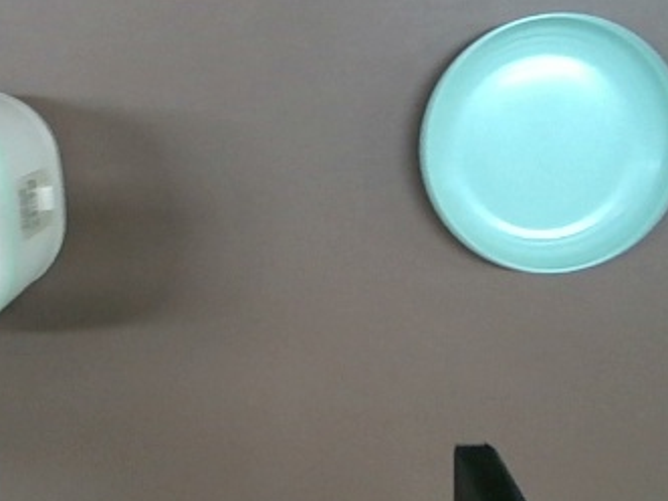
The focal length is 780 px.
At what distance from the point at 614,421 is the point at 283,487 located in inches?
11.12

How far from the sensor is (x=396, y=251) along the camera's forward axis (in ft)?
2.096

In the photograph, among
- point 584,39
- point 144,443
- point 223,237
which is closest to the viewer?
point 584,39

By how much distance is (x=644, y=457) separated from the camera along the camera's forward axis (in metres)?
0.685

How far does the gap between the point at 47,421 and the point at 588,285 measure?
466mm

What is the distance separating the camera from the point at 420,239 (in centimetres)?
63.7

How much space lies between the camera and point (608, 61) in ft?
1.945

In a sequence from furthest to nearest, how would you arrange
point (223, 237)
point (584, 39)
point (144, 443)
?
1. point (144, 443)
2. point (223, 237)
3. point (584, 39)

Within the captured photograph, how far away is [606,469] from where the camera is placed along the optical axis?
0.687 metres

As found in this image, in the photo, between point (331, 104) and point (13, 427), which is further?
point (13, 427)

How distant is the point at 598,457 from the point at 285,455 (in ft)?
0.859

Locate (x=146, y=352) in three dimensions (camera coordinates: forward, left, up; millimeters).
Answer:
(655, 158, -85)

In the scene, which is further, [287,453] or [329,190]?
[287,453]

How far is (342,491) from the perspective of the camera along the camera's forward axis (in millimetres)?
688

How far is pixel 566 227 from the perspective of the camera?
62.9 centimetres

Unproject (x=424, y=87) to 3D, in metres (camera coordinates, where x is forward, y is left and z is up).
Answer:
(0.608, -0.071, 0.128)

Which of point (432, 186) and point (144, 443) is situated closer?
point (432, 186)

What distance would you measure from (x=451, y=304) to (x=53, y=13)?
1.301 feet

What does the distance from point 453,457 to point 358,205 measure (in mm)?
231

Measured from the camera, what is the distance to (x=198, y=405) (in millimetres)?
667

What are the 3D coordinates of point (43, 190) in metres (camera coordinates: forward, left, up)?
(0.546, 0.209, 0.043)

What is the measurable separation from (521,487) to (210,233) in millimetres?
339

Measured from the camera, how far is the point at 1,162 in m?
0.471
